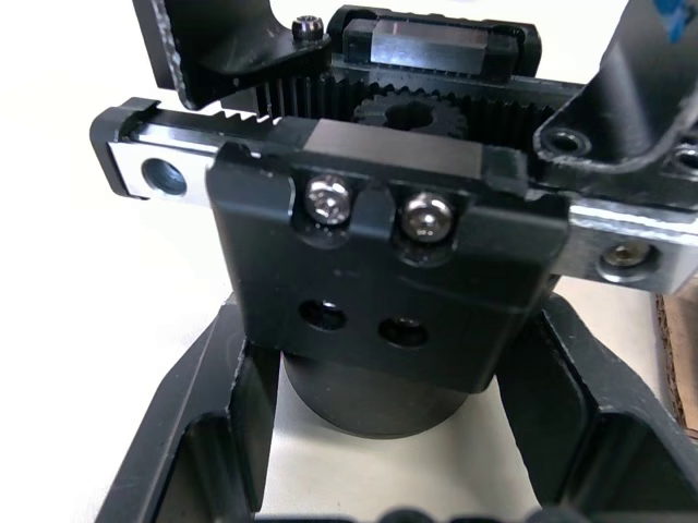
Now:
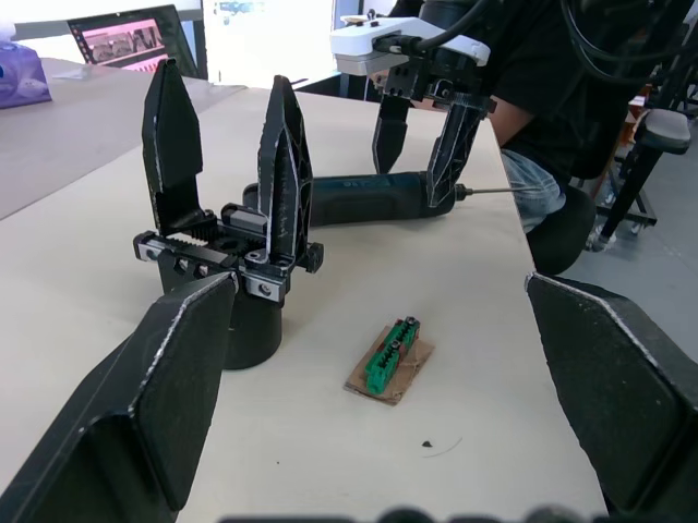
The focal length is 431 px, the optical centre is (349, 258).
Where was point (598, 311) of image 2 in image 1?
on the gripper
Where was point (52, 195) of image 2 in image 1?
out of view
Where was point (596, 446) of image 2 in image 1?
on the gripper
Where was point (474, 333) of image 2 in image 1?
out of view
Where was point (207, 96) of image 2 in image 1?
out of view
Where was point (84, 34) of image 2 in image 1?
out of view
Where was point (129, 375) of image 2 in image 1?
on the gripper
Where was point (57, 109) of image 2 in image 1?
out of view
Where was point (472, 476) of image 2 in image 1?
out of view
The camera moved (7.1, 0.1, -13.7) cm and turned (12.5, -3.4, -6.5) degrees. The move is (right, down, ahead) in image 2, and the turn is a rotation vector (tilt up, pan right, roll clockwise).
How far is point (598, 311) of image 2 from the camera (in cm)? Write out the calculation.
Same point in image 1: it moves with the camera, so can't triangulate
Depth by eye: about 7.5 cm
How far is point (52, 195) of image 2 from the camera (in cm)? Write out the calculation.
Same point in image 1: out of view, so can't triangulate
Depth by eye: about 35.1 cm
